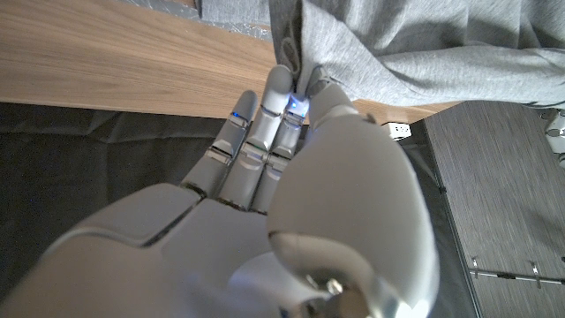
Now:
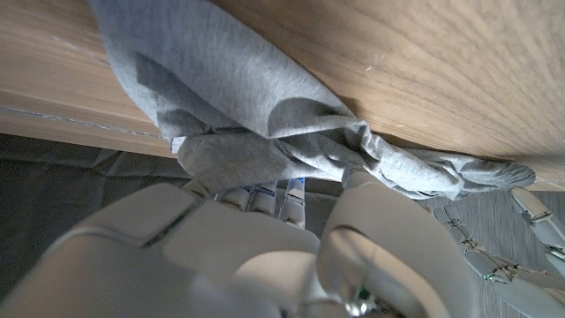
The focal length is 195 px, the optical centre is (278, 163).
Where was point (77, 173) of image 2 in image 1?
[69, 143]
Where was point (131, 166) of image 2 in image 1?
[136, 129]
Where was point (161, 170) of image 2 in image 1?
[172, 130]
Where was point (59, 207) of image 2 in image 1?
[54, 185]
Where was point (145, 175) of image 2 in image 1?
[154, 137]
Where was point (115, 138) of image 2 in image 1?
[117, 50]
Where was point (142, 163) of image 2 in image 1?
[148, 125]
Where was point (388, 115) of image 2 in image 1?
out of view
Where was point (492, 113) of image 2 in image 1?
out of view
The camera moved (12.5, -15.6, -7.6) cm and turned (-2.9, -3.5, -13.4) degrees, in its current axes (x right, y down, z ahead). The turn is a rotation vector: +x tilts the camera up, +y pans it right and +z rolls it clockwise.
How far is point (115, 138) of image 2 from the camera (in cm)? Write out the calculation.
Same point in image 1: (117, 50)
Lens distortion: small, but non-square pixels can throw off triangulation
Depth by eye ≈ 34.1 cm
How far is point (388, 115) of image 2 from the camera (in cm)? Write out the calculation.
Same point in image 1: out of view, so can't triangulate
Depth by eye ≈ 15.3 cm
